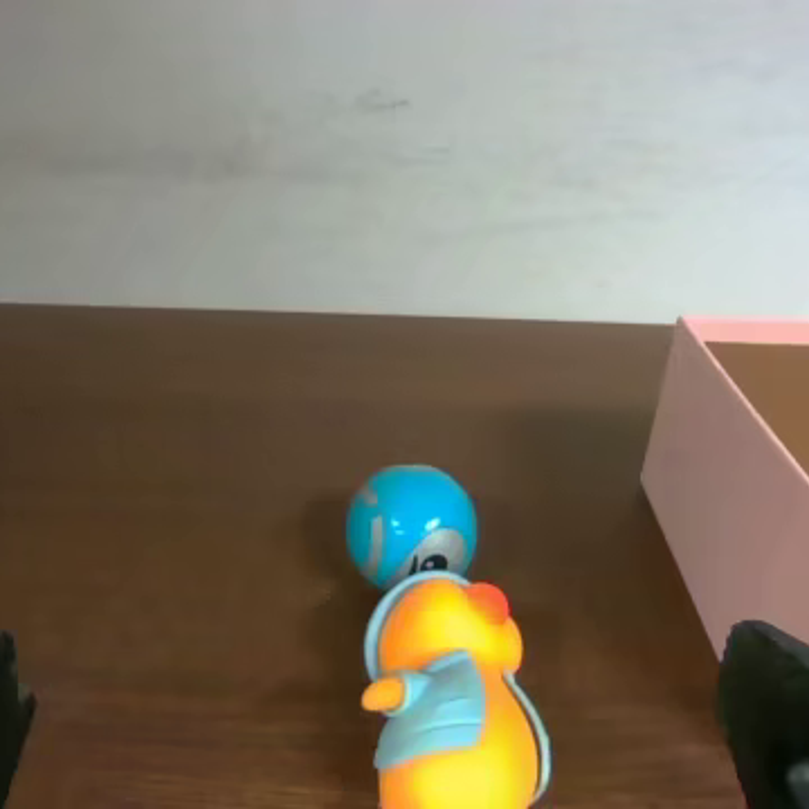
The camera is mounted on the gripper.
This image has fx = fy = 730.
**Question:** In a NumPy image array indexed as img[row, col] with row 0 at the top, is the row index of the duck @ column 464, row 749 smaller than that of the blue ball @ column 410, row 513?
**Answer:** no

**Question:** Turn the image a quarter turn anticlockwise: which of the blue ball @ column 410, row 513 or the duck @ column 464, row 749 is then nearer the left-hand edge?
**Answer:** the blue ball

